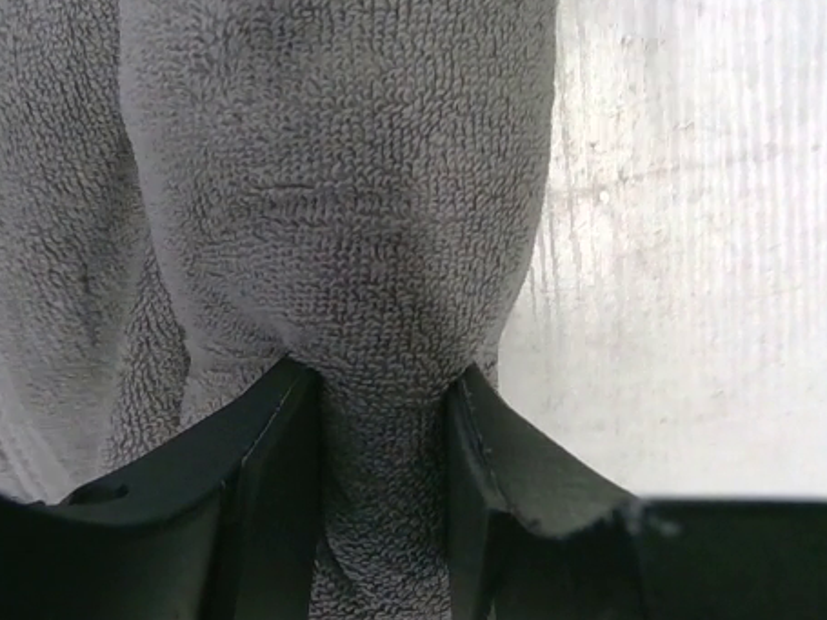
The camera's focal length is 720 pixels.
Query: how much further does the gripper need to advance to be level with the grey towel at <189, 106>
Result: Approximately 0.7 in.
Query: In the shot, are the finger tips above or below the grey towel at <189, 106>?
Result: Below.
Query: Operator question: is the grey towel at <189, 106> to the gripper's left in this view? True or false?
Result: True.
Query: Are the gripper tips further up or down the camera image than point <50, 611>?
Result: Up.
